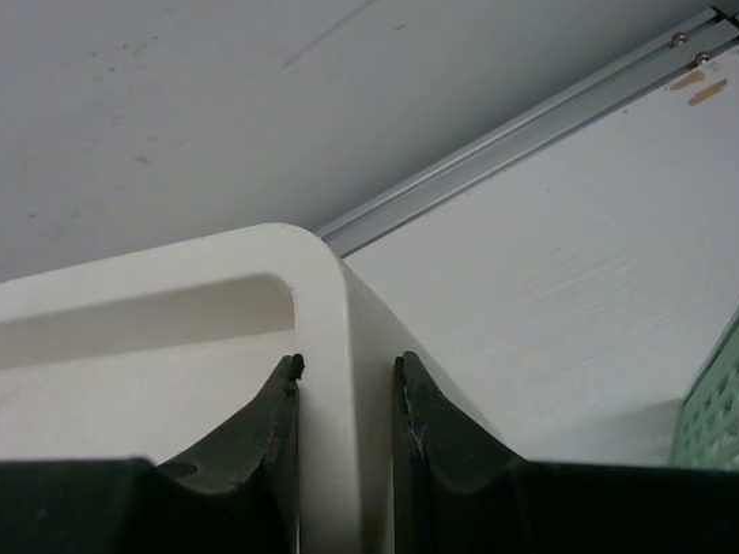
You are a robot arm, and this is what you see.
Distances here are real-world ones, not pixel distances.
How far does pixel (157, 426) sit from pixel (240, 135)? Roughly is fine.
297 millimetres
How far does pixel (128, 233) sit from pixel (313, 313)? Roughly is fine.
382 millimetres
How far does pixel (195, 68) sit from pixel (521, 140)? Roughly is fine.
275 millimetres
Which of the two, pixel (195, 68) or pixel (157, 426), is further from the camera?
pixel (195, 68)
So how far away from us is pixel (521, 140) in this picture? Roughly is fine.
471 millimetres
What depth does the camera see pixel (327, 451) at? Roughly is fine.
120 millimetres
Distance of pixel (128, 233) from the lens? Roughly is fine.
458 millimetres
